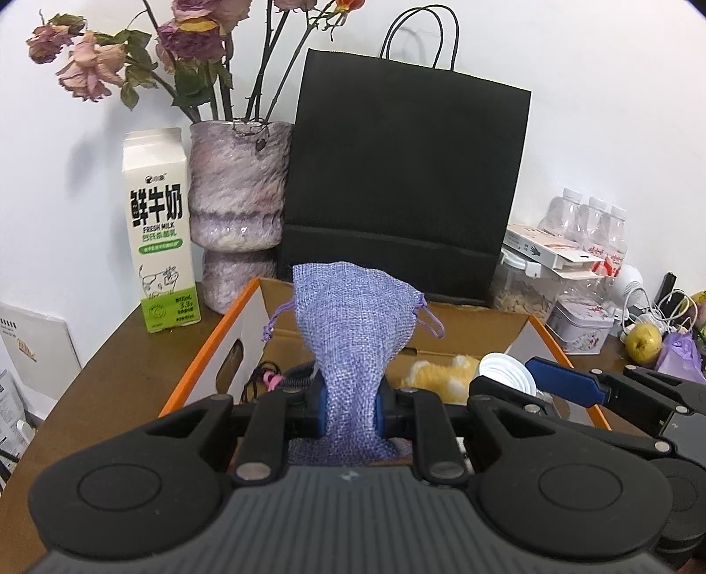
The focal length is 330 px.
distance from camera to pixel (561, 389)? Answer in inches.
Roughly 5.9 inches.

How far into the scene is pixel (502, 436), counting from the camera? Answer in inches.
Looks like 2.7 inches.

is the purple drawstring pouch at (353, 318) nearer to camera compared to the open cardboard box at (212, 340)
Yes.

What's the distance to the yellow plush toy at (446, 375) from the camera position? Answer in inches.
About 10.0 inches from the camera.

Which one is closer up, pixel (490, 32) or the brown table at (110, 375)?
Pretty sure it's the brown table at (110, 375).

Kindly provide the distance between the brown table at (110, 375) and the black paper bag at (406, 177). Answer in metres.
That's roughly 0.375 metres.

